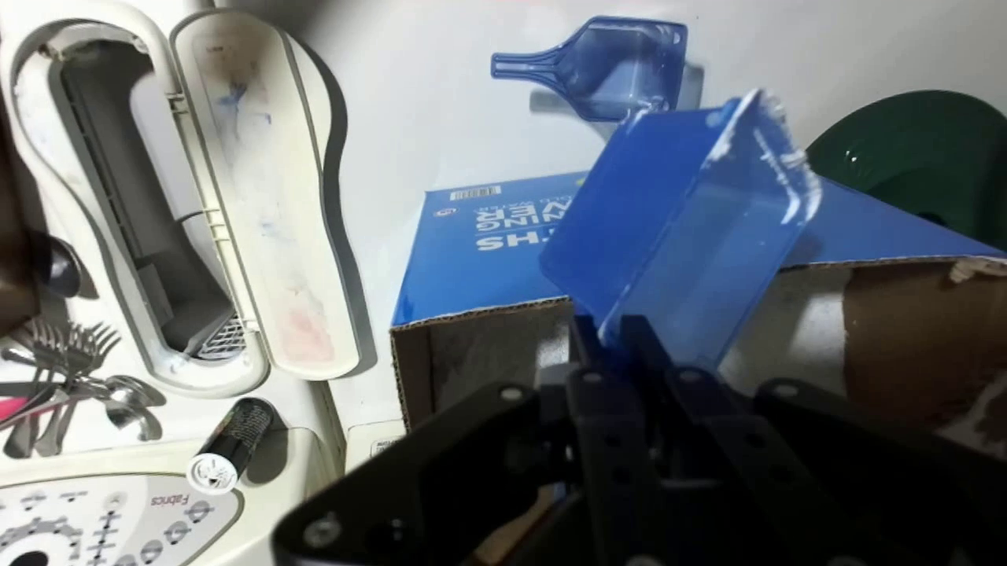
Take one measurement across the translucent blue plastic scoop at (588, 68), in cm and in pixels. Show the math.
True size: about 13.3 cm
Edges: (492, 61), (681, 75)
Apparent size = sqrt((681 - 492)^2 + (75 - 61)^2) = 190 px
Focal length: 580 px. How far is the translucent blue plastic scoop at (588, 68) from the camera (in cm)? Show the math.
Depth = focal length * true size / apparent size = 580 * 13.3 / 190 = 40.6 cm
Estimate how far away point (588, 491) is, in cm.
8.6
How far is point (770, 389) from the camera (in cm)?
12.3
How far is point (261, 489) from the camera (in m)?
0.533
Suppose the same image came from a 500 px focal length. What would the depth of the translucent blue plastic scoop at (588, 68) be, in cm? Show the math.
Depth = focal length * true size / apparent size = 500 * 13.3 / 190 = 35.0 cm
